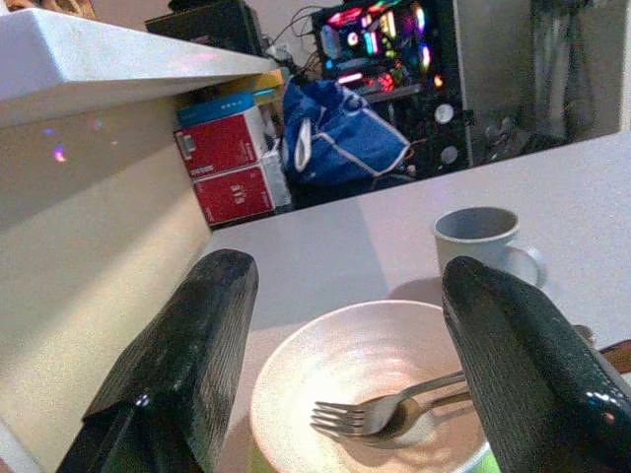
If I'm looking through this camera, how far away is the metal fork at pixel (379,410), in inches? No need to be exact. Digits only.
10

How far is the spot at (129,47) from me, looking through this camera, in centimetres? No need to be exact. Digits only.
29

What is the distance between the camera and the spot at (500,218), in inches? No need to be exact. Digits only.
15

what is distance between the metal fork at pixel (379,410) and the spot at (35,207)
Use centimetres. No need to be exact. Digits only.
38

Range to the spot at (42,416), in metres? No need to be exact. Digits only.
0.36

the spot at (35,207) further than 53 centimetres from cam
no

